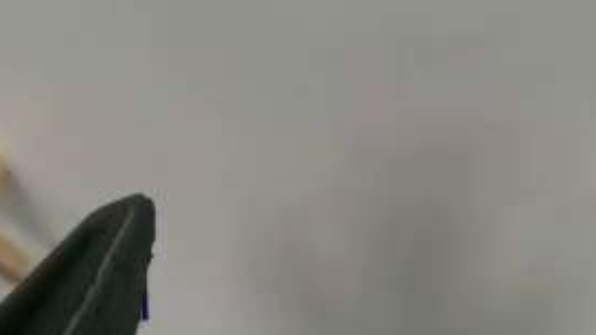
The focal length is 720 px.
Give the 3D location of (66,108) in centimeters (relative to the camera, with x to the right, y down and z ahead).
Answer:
(-8.9, -2.2, 29.5)

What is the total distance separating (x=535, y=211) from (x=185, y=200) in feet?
0.513

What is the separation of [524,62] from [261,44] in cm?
8.5

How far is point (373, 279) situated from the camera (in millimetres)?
368

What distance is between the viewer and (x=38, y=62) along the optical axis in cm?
27.4

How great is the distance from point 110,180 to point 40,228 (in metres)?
0.073

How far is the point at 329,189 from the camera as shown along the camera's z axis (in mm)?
308

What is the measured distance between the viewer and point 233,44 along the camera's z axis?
0.247 meters

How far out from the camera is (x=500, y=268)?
33.5cm

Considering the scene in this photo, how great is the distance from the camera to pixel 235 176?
0.312 meters

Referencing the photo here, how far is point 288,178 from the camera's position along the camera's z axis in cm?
30.6

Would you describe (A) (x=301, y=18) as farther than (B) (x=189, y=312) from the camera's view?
No

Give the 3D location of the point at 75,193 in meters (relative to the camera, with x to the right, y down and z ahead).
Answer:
(-0.102, 0.013, 0.348)

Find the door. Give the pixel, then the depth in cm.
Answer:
(511,99), 24.0 cm

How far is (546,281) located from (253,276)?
0.155m

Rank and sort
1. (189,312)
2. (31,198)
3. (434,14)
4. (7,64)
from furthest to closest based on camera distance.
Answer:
(189,312)
(31,198)
(7,64)
(434,14)

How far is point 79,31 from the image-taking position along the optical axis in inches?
10.09
